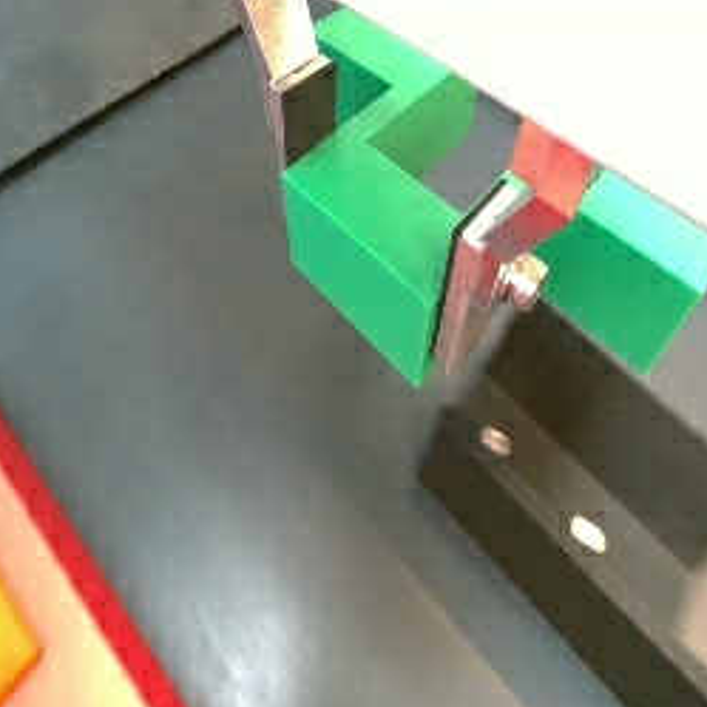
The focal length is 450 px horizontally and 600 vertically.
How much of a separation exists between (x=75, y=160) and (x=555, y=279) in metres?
0.292

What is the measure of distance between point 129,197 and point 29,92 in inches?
2.98

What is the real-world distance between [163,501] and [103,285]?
0.106m

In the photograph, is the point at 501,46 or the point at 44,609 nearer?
the point at 501,46

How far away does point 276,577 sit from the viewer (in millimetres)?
194

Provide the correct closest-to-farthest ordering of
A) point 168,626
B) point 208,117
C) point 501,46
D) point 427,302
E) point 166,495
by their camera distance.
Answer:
point 501,46 < point 427,302 < point 168,626 < point 166,495 < point 208,117

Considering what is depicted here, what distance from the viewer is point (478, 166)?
1.031 ft

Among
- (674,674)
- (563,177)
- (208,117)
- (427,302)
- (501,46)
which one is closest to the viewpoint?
(501,46)

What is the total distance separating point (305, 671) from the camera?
0.594 feet

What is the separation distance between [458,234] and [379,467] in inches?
4.91

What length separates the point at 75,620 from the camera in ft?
0.437

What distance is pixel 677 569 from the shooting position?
20.4 centimetres

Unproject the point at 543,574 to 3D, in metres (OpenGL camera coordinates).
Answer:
(0.077, -0.067, -0.180)

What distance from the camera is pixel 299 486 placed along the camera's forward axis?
8.34 inches

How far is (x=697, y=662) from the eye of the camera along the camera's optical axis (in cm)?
15.0

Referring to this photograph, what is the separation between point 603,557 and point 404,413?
0.340 feet

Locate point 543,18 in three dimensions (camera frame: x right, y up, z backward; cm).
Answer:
(2.7, 3.6, -6.4)

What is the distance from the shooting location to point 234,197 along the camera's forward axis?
282 mm

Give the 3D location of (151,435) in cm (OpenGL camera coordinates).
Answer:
(-9.9, -3.0, -21.5)

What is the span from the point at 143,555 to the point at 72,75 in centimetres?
23.7

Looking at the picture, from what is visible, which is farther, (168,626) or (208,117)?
(208,117)

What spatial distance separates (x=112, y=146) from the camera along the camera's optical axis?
292 millimetres

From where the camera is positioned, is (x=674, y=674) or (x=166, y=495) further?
(x=166, y=495)
